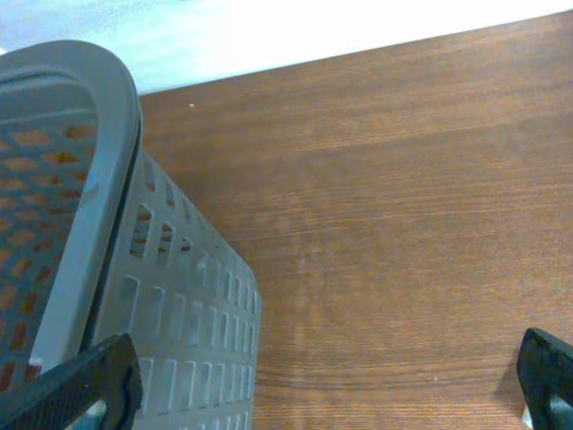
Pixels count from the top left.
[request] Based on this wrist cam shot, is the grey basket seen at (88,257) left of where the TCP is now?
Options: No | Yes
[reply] Yes
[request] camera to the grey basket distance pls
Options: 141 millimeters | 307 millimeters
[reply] 141 millimeters
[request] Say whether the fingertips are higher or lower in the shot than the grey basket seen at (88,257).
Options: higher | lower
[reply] lower
